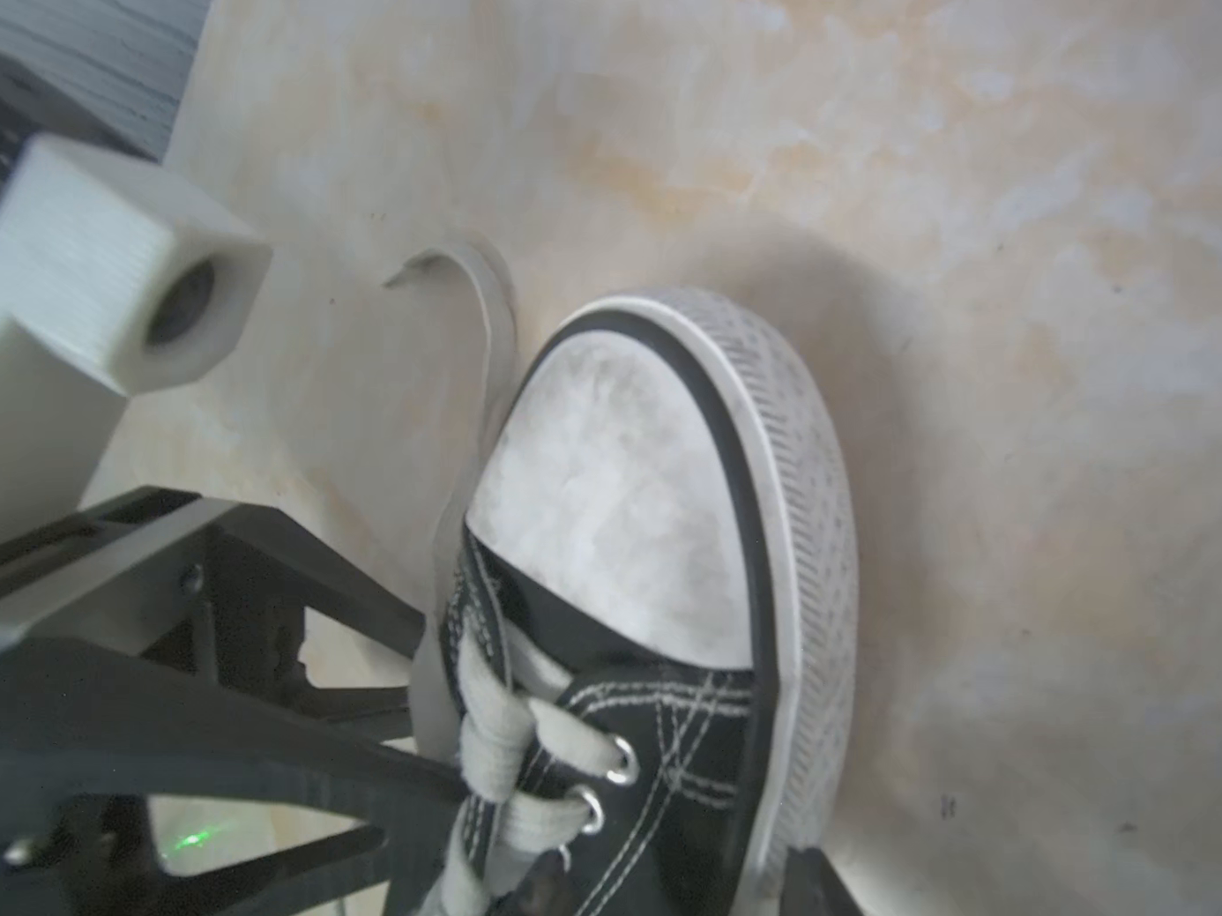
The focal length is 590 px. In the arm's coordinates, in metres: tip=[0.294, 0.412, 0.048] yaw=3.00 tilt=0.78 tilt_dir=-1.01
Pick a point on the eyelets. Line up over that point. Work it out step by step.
Eyelets: at (629, 766)
Spot straight below the gripper: (687, 857)
Offset right in the image ≈ -0.012 m
Offset up in the image ≈ 0.011 m
Image right, in the arm's axes = (cos(yaw), sin(yaw)) = (cos(3.00), sin(3.00)) = (-0.990, 0.141)
Image up, in the arm's axes = (-sin(yaw), cos(yaw)) = (-0.141, -0.990)
Move = offset right * image right + offset up * image up = -0.012 * (-0.990, 0.141) + 0.011 * (-0.141, -0.990) = (0.010, -0.013) m
Target = tip + move = (0.294, 0.412) + (0.010, -0.013) = (0.304, 0.399) m
Length of the move = sqrt(0.010^2 + (-0.013)^2) = 0.016 m
Lined up to begin with (within 0.02 m)? 0.016 < 0.02, so yes
